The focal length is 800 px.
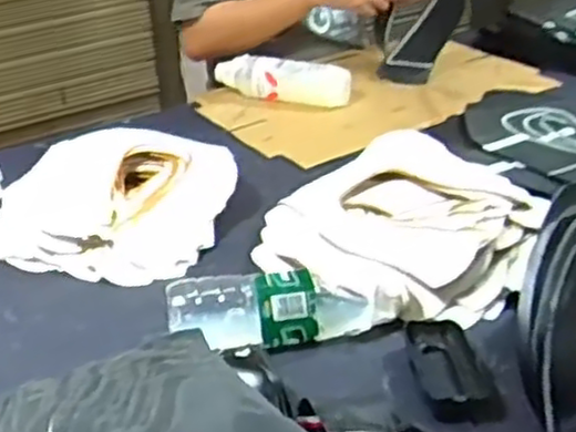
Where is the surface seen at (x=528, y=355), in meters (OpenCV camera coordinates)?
(0.180, 0.103, 0.626)

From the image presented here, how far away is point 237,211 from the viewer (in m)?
0.934

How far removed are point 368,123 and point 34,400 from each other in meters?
0.705

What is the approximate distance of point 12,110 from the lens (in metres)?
2.197

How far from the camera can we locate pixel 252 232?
36.38 inches

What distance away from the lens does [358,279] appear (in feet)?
2.637

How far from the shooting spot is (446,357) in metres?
0.714

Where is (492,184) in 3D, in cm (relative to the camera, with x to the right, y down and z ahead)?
(22.3, -3.5, 89.6)

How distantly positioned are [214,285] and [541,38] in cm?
90.8

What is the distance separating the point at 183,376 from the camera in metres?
0.555

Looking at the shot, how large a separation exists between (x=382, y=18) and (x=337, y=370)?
0.812 meters

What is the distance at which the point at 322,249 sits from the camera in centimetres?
87.4

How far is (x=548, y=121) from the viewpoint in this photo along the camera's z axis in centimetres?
113.8

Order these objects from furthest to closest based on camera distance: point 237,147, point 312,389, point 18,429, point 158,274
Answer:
1. point 237,147
2. point 158,274
3. point 312,389
4. point 18,429

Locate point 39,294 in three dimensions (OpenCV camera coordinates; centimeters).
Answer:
(-25.7, 8.1, 81.6)

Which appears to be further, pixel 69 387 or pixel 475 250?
pixel 475 250

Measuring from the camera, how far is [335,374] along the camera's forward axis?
0.713 metres

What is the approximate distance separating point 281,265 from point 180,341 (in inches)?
10.80

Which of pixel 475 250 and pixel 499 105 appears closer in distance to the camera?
pixel 475 250

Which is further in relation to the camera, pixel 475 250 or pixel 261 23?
pixel 261 23

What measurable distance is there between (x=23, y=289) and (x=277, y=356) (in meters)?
0.283

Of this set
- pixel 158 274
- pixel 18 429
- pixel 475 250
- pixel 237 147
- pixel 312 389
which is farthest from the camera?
pixel 237 147

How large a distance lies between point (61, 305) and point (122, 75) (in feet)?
5.182
